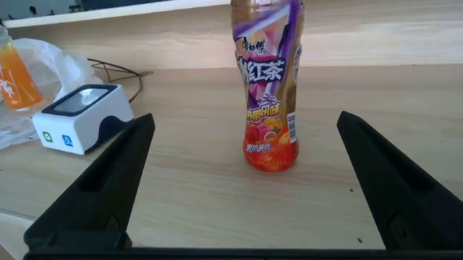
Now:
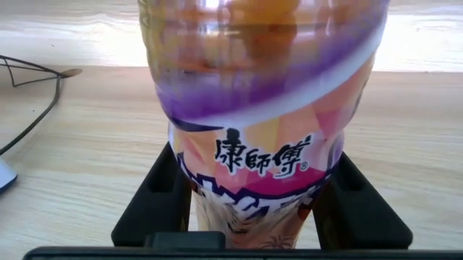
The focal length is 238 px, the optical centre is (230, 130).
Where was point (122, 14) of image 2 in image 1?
[186, 31]
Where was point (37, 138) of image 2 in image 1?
[134, 106]
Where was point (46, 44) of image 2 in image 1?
[130, 54]
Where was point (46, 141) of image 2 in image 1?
[140, 107]
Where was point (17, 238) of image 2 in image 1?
hidden
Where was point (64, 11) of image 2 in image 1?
[147, 31]
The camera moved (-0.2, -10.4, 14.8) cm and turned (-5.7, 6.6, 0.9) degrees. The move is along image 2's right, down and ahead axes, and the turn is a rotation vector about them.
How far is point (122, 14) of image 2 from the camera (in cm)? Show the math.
In image 1: (186, 31)
Lens distortion: small
Without the rotation = (186, 31) rotated by (5.7, -6.6, -0.9) degrees = (152, -1)
Shift in x = 152 - 122 = 30 px
Pixels from centre = 152 - 230 = -78 px
Depth = (focal length * move right - pixels from centre * move ahead) / shift = (238 * (-0.2) - (-78) * 14.8) / 30 = (-47.6 - (-1154.4)) / 30 = 1106.8 / 30 = 36.9 cm
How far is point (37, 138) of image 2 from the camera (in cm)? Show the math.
In image 1: (134, 106)
Lens distortion: small
Without the rotation = (134, 106) rotated by (5.7, -6.6, -0.9) degrees = (98, 82)
Shift in x = 98 - 37 = 61 px
Pixels from centre = 98 - 230 = -132 px
Depth = (focal length * move right - pixels from centre * move ahead) / shift = (238 * (-0.2) - (-132) * 14.8) / 61 = (-47.6 - (-1953.6)) / 61 = 1906 / 61 = 31.2 cm
